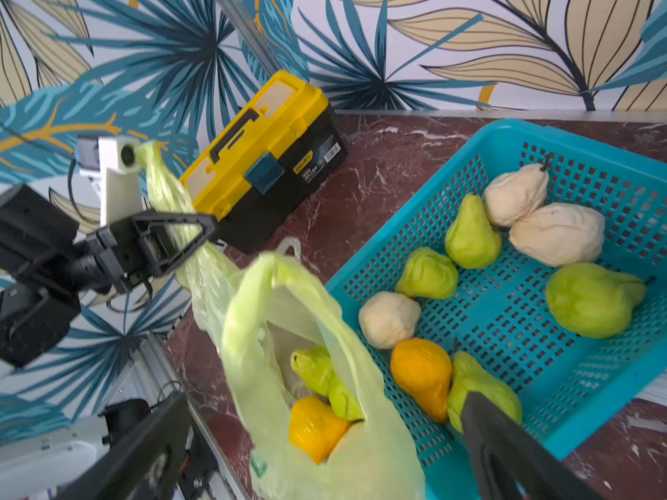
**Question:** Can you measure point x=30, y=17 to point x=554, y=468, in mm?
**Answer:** That's roughly 771 millimeters.

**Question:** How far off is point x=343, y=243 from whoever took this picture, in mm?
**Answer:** 548 millimeters.

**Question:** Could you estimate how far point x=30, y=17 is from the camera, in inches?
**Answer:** I'd estimate 17.1 inches.

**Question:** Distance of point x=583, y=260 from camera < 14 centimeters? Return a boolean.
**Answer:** false

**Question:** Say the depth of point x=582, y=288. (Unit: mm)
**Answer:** The camera is 288 millimeters from point x=582, y=288.

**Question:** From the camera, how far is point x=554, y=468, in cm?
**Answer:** The camera is 6.6 centimeters from point x=554, y=468.

